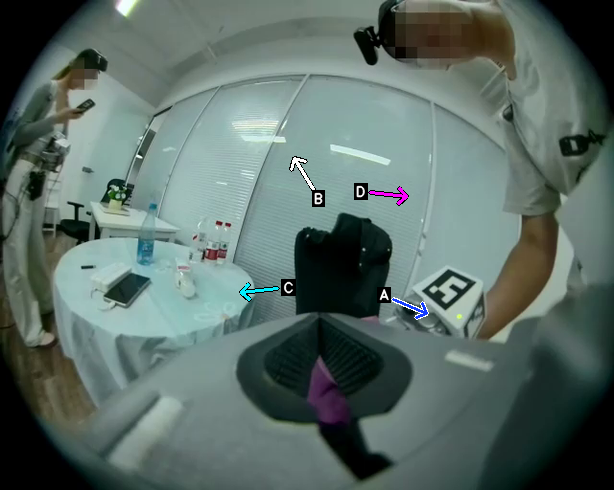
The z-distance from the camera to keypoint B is 0.871 meters.
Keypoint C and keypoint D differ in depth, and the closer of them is keypoint C.
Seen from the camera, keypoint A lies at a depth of 0.141 meters.
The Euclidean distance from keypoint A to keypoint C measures 0.572 meters.
